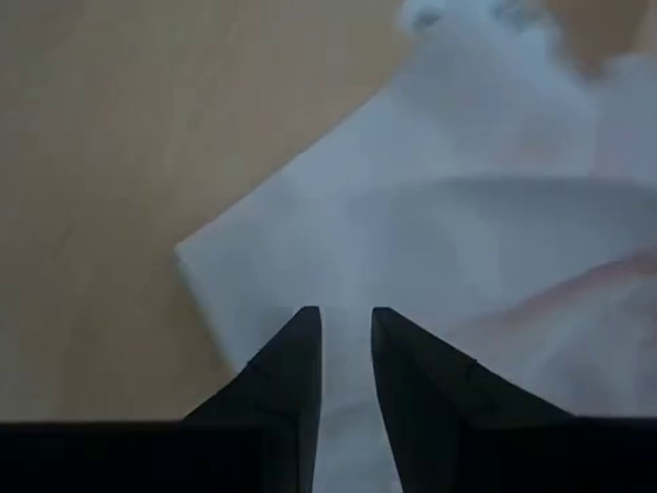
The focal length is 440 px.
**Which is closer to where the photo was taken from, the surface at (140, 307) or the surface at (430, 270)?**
The surface at (140, 307).

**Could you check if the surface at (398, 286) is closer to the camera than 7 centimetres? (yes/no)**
No.

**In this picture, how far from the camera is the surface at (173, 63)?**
About 13.0 centimetres.

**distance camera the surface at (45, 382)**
About 11.3 centimetres.

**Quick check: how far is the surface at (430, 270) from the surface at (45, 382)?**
About 11.5 centimetres.

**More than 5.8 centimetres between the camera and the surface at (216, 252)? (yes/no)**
Yes.

